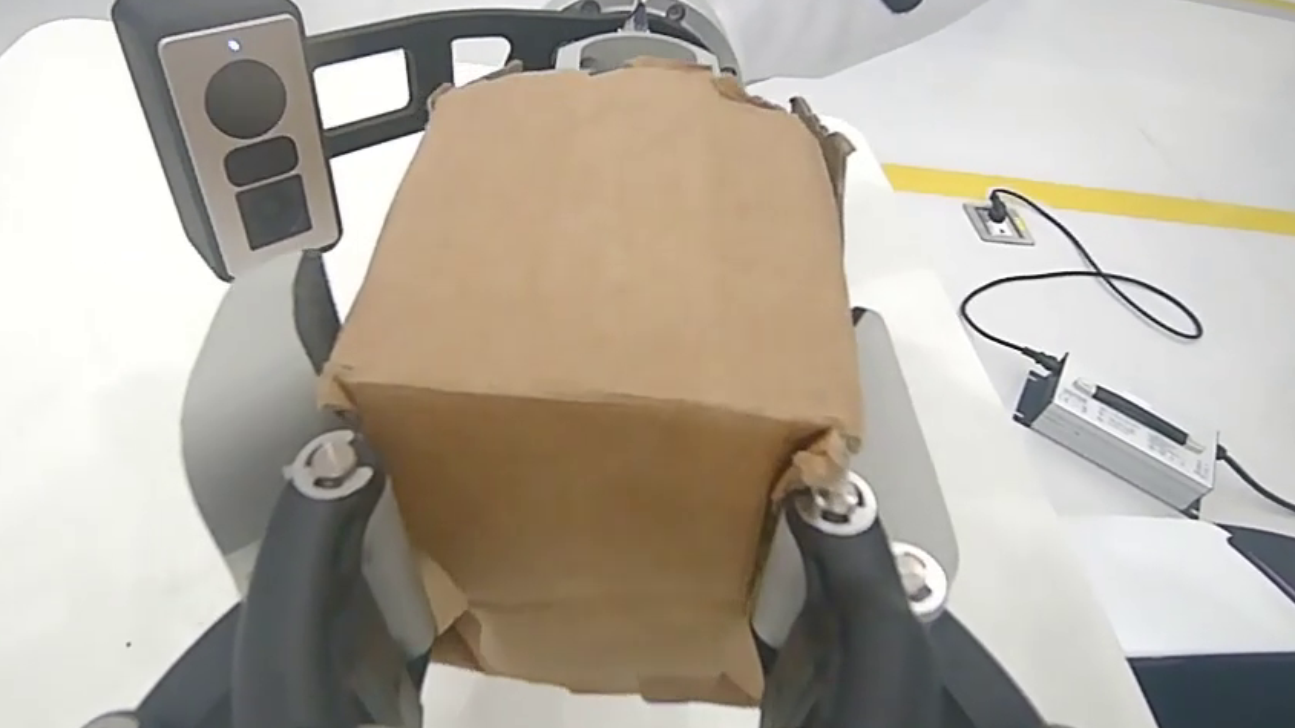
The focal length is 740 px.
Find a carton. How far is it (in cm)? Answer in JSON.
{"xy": [593, 354], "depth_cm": 9.4}
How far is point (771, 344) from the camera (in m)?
0.096
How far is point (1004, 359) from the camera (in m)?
1.262
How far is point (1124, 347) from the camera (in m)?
1.316
